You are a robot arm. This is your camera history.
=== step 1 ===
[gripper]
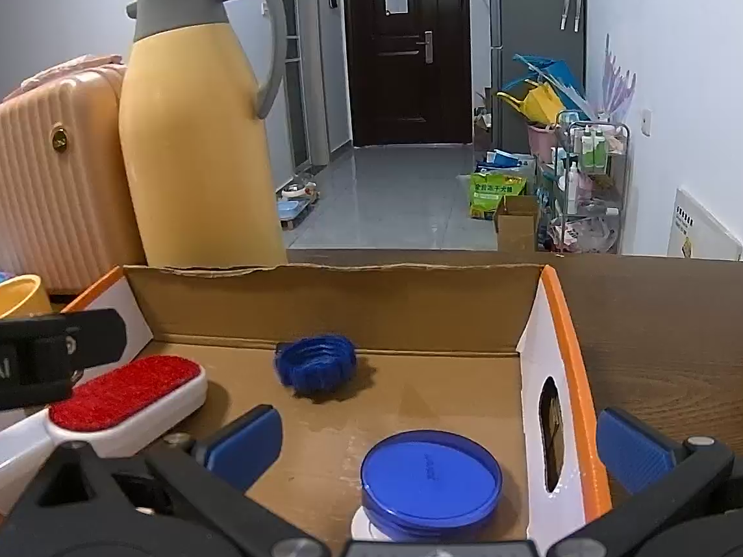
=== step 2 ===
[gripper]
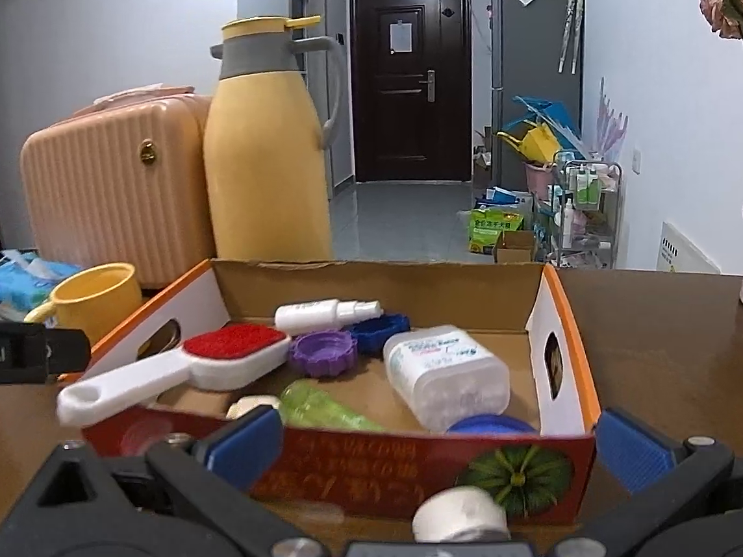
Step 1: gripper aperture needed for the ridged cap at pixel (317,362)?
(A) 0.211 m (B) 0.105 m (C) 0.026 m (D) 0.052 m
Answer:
(D)
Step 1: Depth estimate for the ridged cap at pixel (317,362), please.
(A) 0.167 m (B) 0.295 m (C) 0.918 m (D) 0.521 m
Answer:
(B)
